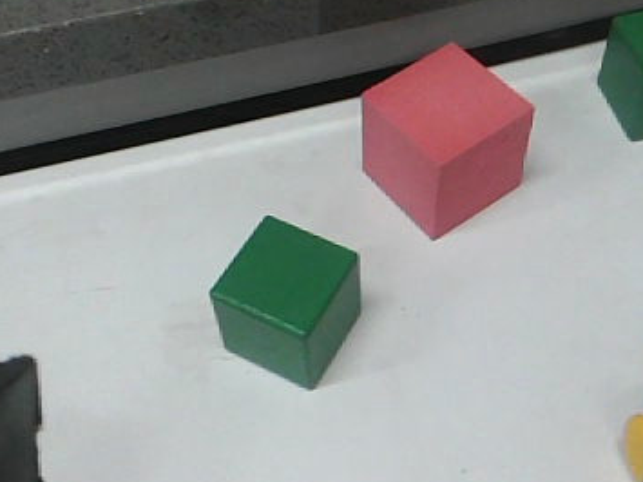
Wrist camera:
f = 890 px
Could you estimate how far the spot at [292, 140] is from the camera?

~49.9 cm

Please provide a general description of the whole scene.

A pink cube and a green cube rest on a white surface, with part of another green cube at the upper right edge. Part of a yellow object is visible at the lower right edge, and a dark shape appears at the lower left. A black strip and a grey, speckled area lie behind the white surface.

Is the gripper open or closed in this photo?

This cannot be determined, as only a dark part at the left edge is visible.

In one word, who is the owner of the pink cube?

Unknown.

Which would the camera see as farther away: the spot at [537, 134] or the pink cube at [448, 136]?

The spot at [537, 134]

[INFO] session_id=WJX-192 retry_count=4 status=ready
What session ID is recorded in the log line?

The recorded session ID is WJX-192.

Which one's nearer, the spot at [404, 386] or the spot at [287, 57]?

The spot at [404, 386]

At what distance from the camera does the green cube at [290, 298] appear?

~38.1 cm

